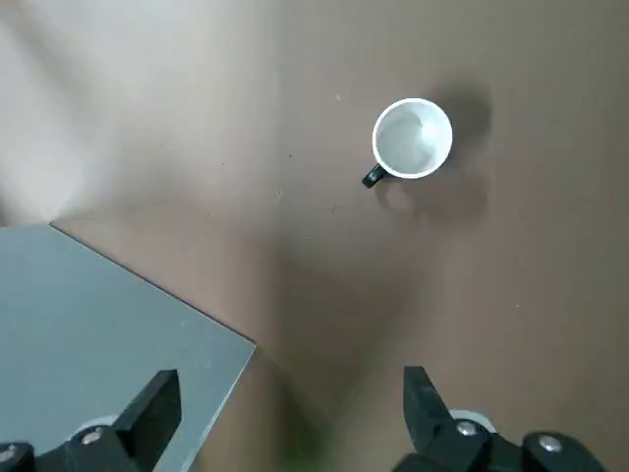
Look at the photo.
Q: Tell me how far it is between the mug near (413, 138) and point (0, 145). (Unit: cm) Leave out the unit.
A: 64.6
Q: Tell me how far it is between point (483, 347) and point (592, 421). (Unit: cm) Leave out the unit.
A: 19.7
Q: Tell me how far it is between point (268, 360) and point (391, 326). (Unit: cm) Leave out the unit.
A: 20.2
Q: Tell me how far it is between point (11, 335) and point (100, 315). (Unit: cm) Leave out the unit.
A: 10.3
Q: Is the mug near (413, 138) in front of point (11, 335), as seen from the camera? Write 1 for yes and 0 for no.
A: 0
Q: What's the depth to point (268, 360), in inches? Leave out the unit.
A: 23.9
